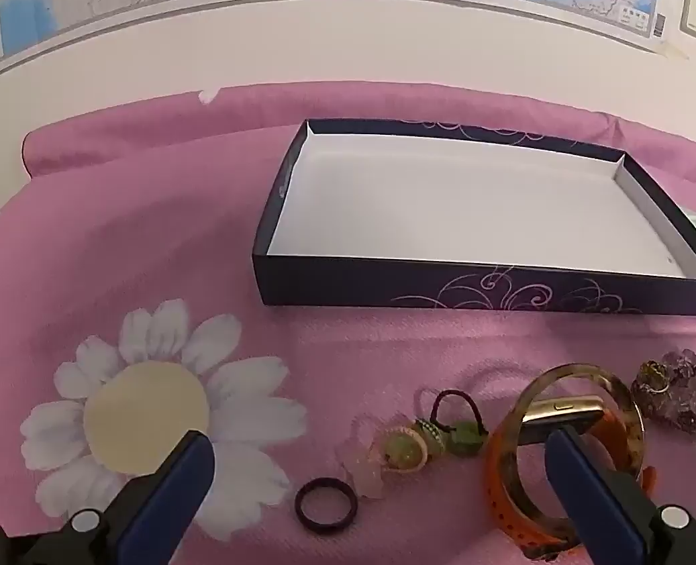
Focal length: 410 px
Q: Which is closer: the point at (x=252, y=431), the point at (x=490, y=115)? Reply in plain English.
A: Going with the point at (x=252, y=431).
Q: what depth is the point at (x=558, y=68) at
Reply in plain English.
A: Around 0.352 meters.
Q: Tell me how far into the scene the point at (x=396, y=38) sits, measured from the camera. Reply in plain English.
A: Roughly 0.354 meters from the viewpoint.
Q: Which is the more distant of the point at (x=345, y=165) and the point at (x=202, y=98)? Reply in plain English.
A: the point at (x=202, y=98)
Q: Tell me the distance from the viewpoint to the point at (x=429, y=557). Reply in plain English.
A: Around 0.117 meters.
Q: Distance, the point at (x=396, y=38) to the point at (x=490, y=115)? Reply in plain English.
A: About 0.121 meters apart.
